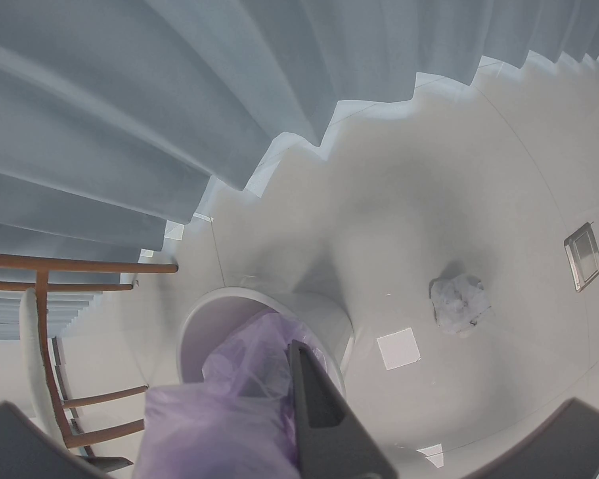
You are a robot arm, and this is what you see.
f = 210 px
In this image, the depth of the point at (x=385, y=289) is roughly 37 cm.
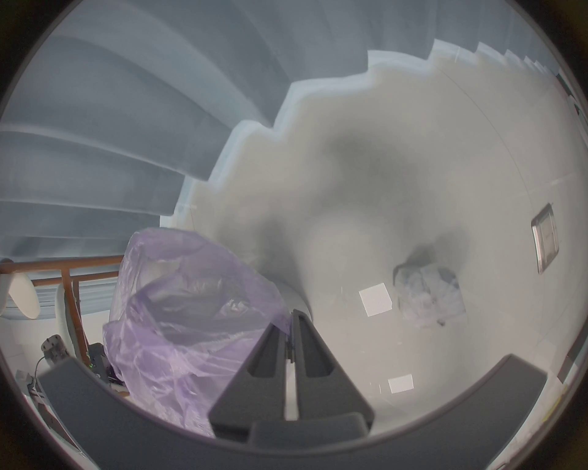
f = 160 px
In this image, the depth of the point at (x=189, y=192) is roughly 45 cm.
